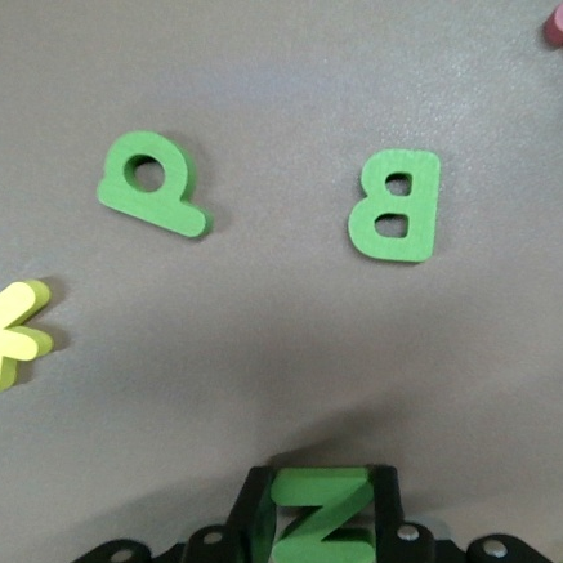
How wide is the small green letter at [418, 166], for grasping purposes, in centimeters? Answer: 2.1 centimeters
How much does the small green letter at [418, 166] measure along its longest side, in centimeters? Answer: 3.0 centimeters
